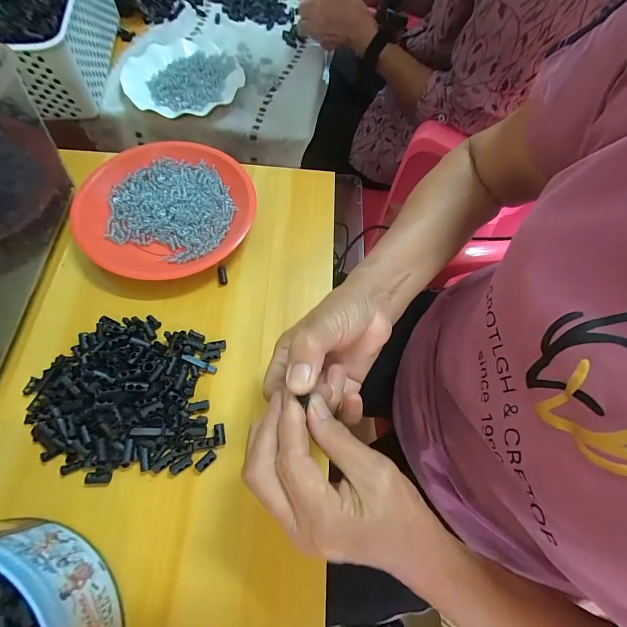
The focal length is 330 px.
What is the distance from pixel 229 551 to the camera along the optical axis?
0.272 m

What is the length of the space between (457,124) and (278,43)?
1.198ft

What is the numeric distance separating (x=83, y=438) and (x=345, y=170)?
2.652 ft

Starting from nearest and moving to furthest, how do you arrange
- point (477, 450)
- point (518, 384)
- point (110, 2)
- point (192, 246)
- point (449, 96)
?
point (518, 384) → point (477, 450) → point (192, 246) → point (449, 96) → point (110, 2)

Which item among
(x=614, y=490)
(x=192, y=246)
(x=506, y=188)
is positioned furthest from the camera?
(x=192, y=246)

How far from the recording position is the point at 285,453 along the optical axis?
189 millimetres

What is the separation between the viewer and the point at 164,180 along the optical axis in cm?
40.6

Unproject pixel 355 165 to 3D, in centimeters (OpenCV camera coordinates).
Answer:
(8.4, -29.2, 65.5)

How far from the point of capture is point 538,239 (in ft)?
0.666

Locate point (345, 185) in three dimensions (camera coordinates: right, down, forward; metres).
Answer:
(0.068, -0.272, 0.703)

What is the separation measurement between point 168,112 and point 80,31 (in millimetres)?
150

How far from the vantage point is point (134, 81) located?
527 mm

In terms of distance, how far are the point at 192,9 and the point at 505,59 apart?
23.44 inches

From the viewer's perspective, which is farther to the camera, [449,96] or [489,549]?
[449,96]

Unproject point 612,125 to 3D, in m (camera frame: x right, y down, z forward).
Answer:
(0.170, -0.107, 0.189)

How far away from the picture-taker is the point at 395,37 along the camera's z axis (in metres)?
0.655

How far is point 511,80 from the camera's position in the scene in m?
0.449

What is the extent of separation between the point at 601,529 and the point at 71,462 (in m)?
0.368

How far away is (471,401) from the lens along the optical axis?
26.7 centimetres

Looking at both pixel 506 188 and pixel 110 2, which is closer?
pixel 506 188

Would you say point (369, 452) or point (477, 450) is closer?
point (369, 452)

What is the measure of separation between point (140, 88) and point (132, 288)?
0.381 metres

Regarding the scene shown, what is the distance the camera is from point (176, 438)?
0.292 metres
